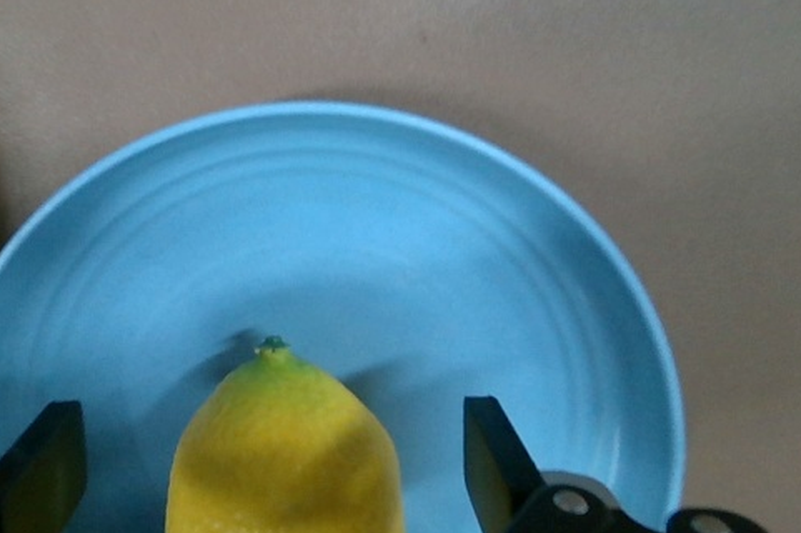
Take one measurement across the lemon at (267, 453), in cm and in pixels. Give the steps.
Physical size ≈ 5.3 cm
Opposite edges: (175, 453), (395, 453)
Apparent size = 395 − 175 = 220 px
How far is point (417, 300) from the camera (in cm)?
17.8
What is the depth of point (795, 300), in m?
0.19
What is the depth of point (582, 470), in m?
0.18
